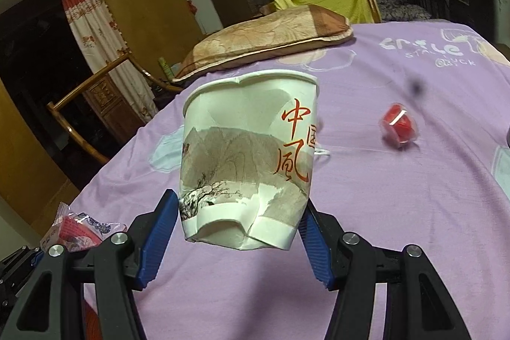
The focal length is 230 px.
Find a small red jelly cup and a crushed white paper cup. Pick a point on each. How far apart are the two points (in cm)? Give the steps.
Small red jelly cup: pixel (398, 125), depth ≈ 21.9 cm
Crushed white paper cup: pixel (250, 157), depth ≈ 11.0 cm
Offset in the image plane ≈ 18.1 cm
Depth offset = 21.9 − 11.0 = 10.9 cm
Straight-line distance = √(offset in the image plane² + depth offset²) = √(18.1² + 10.9²) = 21.1 cm
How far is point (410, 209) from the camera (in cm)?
17.5
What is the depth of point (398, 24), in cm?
52.4
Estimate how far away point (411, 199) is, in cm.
18.1
